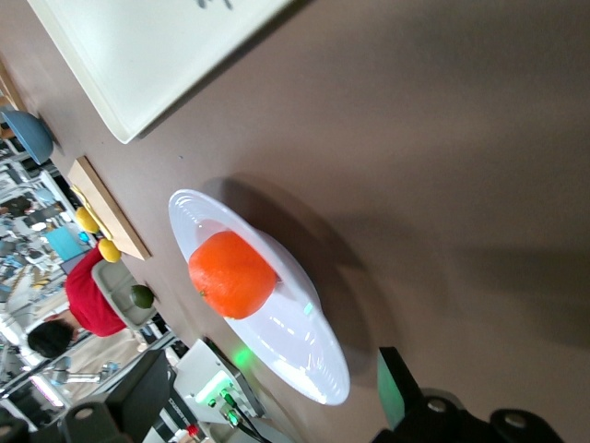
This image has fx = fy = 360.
**Question:** Which lateral direction in the image, right or left, should the orange at (x=232, y=277) be shifted to align with the gripper?
A. right
B. left
**Answer:** A. right

**Question:** In this gripper-camera shot, is the plate at (x=289, y=334) positioned more than 0.14 metres from the fingertips, measured point to point?
A. Yes
B. No
**Answer:** A. Yes

